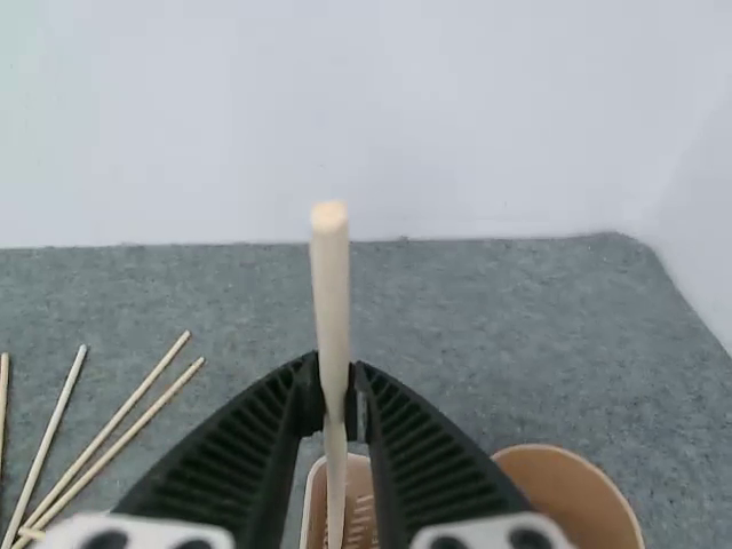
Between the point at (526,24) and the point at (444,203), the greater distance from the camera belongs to the point at (444,203).
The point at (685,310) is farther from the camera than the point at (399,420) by 41.6 cm.
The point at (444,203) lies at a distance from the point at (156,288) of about 32.4 cm.
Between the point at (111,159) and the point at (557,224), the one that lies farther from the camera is the point at (557,224).
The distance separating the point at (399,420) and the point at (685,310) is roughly 52.3 cm.
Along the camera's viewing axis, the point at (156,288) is 52.0 cm out.
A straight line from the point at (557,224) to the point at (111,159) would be 50.5 cm long.
